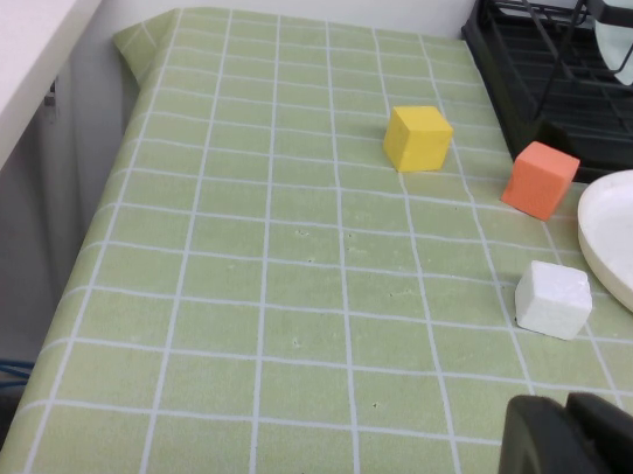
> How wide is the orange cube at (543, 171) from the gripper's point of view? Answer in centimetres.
4.0
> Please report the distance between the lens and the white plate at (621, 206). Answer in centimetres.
53.4
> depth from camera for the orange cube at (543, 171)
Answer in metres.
0.502
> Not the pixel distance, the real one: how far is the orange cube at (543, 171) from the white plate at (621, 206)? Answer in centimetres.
8.0
